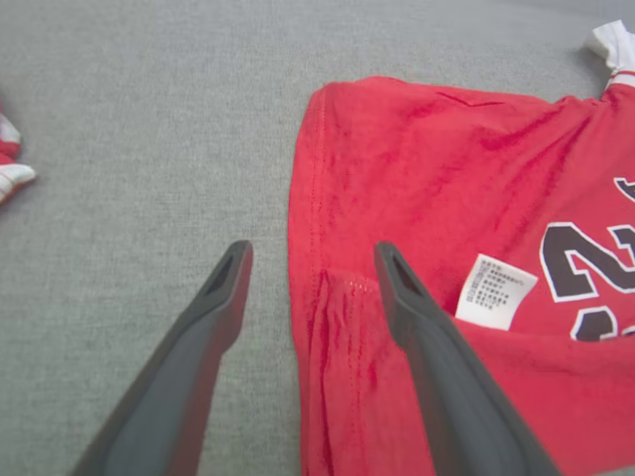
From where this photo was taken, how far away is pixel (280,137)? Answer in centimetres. About 19.2 centimetres
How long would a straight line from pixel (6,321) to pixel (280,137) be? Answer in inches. About 6.3 inches
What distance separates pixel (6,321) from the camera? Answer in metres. About 0.142 metres
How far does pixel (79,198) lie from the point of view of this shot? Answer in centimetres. About 16.6 centimetres
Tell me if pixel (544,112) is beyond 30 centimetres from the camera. No
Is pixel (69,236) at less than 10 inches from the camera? Yes
